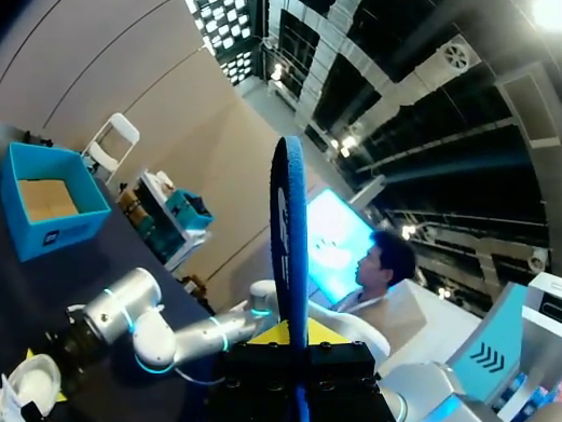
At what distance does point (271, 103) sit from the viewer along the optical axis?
26.781 feet

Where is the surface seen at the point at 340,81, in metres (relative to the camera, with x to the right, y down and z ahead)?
(1.656, -3.901, 5.860)

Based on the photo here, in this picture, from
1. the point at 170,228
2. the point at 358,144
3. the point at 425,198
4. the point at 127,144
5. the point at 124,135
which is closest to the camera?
the point at 170,228

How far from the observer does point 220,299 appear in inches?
86.90

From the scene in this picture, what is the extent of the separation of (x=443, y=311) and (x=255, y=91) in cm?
906.7

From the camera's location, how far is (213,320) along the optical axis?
0.55 m

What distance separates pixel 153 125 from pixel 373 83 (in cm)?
514.4

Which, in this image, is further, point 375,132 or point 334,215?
point 375,132

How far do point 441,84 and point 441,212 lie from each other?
394.0 cm

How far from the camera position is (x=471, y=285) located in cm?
533.3

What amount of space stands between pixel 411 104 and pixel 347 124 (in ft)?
8.55

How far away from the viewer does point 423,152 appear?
5242 millimetres

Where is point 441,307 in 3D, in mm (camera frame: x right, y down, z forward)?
(2182, 1277, 2343)

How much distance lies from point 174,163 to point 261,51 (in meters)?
7.18

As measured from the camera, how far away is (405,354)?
2.06 meters

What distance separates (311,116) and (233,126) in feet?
19.33

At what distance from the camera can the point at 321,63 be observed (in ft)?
17.91

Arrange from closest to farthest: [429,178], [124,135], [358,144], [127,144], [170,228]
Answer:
[170,228] → [124,135] → [127,144] → [429,178] → [358,144]

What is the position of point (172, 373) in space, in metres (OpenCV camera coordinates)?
(-0.347, 0.476, 0.502)

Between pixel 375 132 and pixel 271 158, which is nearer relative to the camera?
pixel 271 158

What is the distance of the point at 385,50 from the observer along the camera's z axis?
3.86 m

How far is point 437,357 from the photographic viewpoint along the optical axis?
68.03 inches
